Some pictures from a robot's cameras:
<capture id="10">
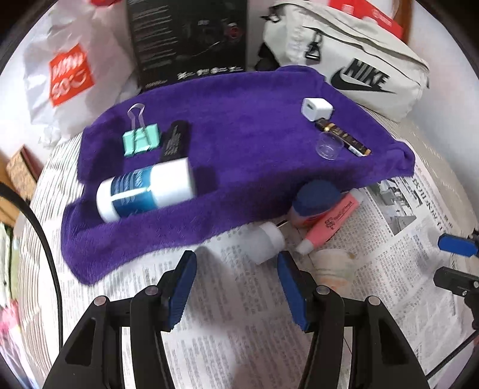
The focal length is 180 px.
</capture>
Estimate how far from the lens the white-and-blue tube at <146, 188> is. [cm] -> 11.3 cm
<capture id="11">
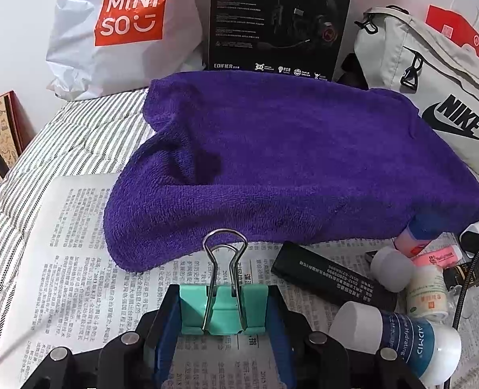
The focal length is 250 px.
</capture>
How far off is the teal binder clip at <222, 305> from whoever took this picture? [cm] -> 10.3 cm
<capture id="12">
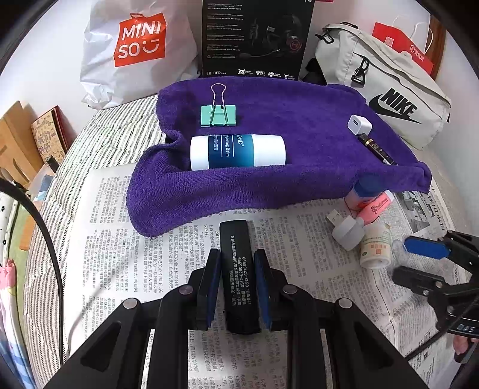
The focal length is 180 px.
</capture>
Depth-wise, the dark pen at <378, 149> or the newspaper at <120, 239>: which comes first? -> the newspaper
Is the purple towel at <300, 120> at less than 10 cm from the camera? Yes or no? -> no
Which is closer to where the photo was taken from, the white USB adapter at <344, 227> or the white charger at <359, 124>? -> the white USB adapter
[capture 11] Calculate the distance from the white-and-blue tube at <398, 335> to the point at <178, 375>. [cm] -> 10.2 cm
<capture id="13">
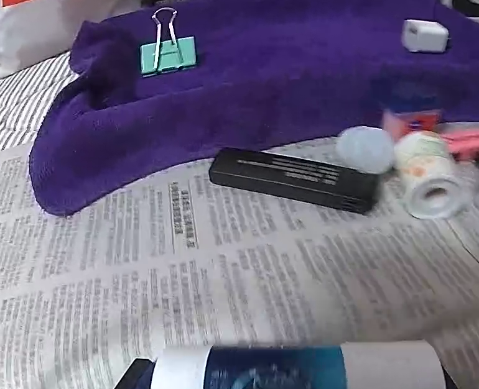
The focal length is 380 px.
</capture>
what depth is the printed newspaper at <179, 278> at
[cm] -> 14.9 cm
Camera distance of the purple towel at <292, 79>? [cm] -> 18.9 cm
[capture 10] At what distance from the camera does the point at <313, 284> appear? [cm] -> 8.0 cm
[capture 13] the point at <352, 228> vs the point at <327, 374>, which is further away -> the point at <352, 228>
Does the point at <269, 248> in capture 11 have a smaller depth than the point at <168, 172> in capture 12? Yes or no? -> no
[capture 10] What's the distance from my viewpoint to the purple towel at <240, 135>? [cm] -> 18.7 cm
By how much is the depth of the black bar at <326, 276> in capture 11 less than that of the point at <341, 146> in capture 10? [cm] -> 5.9 cm
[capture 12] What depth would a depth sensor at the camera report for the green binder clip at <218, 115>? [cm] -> 19.7 cm
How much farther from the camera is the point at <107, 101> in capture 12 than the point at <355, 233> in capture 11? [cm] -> 8.9 cm
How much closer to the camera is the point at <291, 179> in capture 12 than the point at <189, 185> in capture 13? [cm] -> 6.2 cm
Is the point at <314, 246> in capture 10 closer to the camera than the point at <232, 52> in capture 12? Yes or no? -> yes
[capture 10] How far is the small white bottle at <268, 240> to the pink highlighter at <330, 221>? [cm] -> 5.3 cm
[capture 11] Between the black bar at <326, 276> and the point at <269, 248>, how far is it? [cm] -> 3.9 cm
